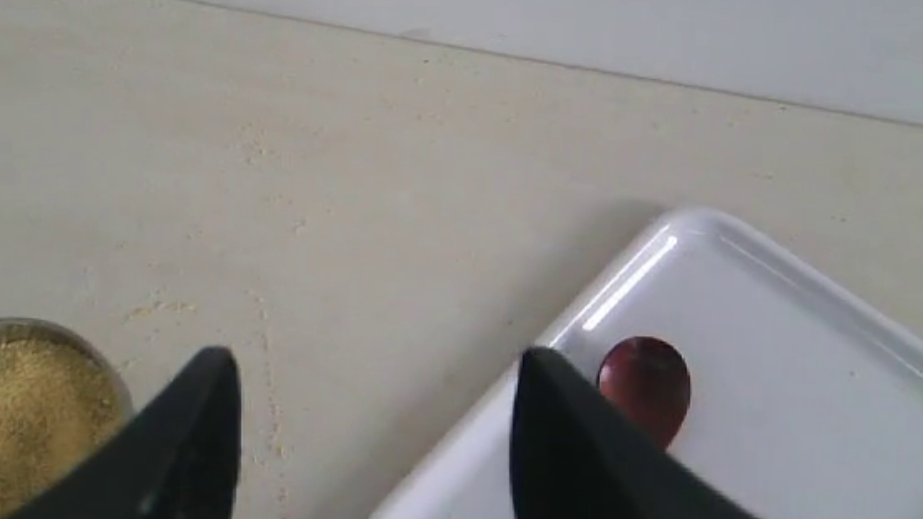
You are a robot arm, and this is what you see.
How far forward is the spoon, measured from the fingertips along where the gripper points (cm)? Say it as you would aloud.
twenty-three centimetres

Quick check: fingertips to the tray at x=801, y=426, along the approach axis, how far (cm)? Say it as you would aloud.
twenty-two centimetres

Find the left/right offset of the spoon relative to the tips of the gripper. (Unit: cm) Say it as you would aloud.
thirteen centimetres right

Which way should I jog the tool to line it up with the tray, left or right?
right

